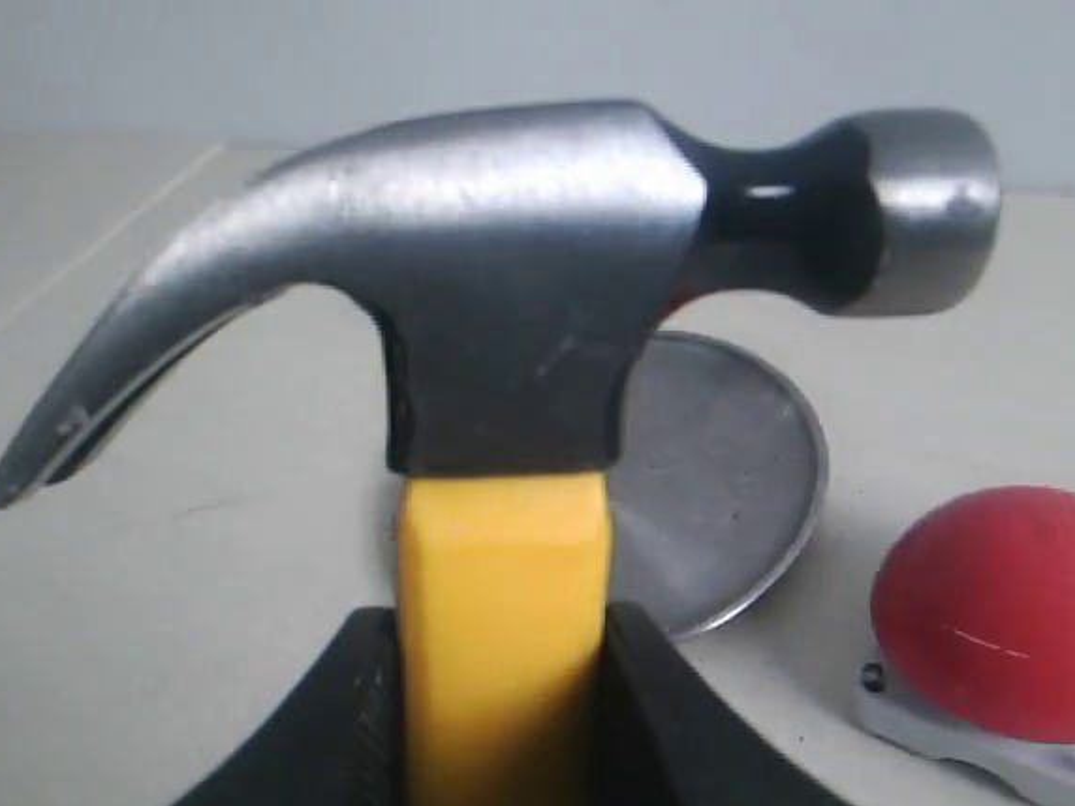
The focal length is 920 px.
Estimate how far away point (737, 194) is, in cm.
9.7
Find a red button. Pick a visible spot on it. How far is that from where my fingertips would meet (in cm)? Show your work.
Where the fingertips would meet: at (497, 674), depth ≈ 12.0 cm
Red button: at (995, 605), depth ≈ 27.9 cm
Forward = object depth - fingertip depth = 27.9 - 12.0 = 15.9 cm
Right of the fingertips ≈ 15.0 cm
Down from the fingertips ≈ 2.3 cm
Distance = √(forward² + right² + down²) = √(15.9² + 15.0² + 2.3²) = 22.0 cm
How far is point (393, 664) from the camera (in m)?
0.104
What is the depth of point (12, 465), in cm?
9.5
